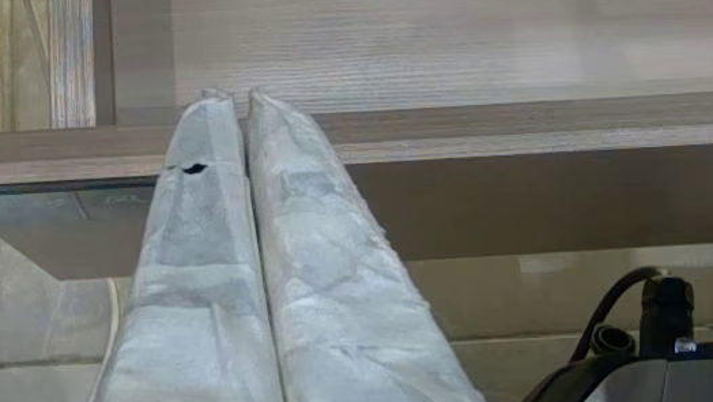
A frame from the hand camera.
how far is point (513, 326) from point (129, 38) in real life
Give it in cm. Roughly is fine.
It comes to 41 centimetres.

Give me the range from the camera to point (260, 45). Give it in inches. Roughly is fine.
Close to 18 inches.

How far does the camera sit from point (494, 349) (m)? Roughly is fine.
About 0.72 metres from the camera.

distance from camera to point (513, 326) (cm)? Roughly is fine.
It's roughly 73 centimetres from the lens.

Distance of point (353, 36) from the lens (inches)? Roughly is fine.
Looks like 19 inches.

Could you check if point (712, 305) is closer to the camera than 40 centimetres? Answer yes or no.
no

